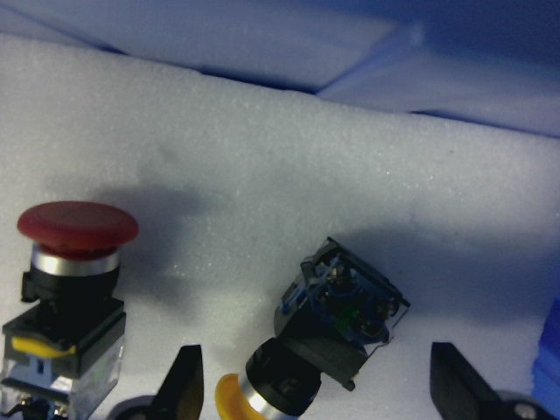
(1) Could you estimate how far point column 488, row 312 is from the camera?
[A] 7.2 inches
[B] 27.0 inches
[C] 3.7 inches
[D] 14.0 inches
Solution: A
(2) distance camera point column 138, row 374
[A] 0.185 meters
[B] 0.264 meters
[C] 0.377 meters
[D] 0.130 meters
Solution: A
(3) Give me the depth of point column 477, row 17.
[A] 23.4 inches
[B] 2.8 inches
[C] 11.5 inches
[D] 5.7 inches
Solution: B
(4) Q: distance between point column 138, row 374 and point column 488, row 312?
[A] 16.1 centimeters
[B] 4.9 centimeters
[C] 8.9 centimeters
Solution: A
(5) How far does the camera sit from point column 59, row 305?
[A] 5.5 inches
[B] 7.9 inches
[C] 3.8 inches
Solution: A
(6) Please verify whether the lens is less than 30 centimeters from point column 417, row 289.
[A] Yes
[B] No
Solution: A
